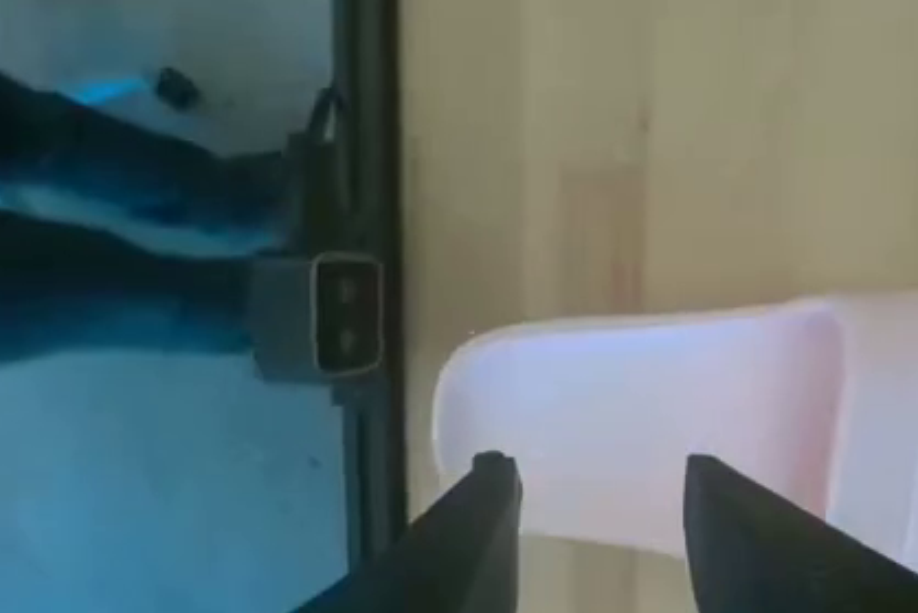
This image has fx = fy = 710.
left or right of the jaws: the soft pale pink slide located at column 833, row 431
right
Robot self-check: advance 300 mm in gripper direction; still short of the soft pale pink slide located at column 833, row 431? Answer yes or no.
No
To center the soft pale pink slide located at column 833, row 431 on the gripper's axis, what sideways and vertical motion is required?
93 mm right / 49 mm down
